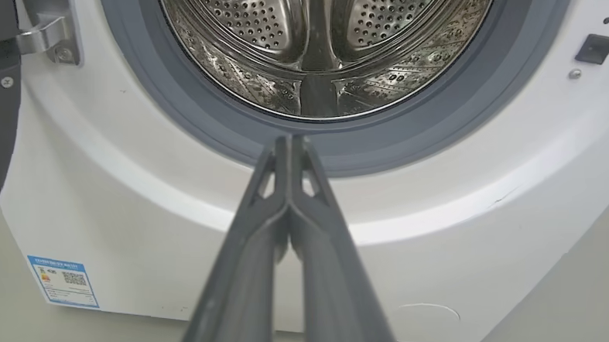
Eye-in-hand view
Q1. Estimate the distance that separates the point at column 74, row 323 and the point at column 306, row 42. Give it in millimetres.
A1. 570mm

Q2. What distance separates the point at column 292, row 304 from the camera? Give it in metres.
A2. 0.490m

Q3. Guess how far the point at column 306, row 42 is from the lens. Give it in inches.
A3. 26.8in

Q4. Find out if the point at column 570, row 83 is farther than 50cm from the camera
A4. No

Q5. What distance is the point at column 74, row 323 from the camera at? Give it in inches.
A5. 21.7in

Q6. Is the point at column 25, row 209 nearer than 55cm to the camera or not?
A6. Yes

